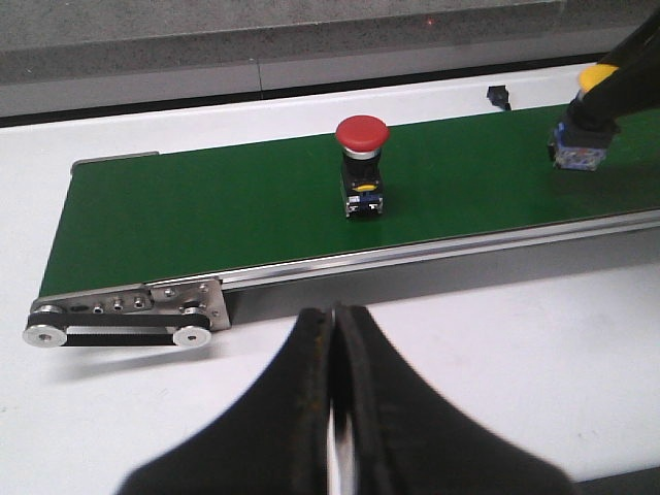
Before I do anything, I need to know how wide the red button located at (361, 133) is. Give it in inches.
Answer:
1.5 inches wide.
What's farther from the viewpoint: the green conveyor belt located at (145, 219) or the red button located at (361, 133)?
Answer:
The green conveyor belt is deeper.
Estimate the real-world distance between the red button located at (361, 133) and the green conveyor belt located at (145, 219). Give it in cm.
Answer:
Around 19.1 centimetres.
